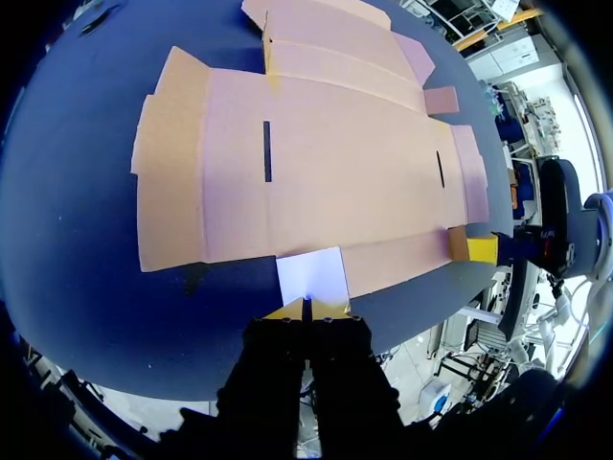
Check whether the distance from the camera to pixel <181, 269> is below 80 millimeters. no
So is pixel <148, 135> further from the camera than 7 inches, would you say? no
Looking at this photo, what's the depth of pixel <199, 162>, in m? about 0.106 meters
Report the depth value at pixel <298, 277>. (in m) about 0.120 meters
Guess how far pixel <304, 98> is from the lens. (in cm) about 13.3 centimeters
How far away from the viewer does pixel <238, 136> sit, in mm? about 115 millimeters
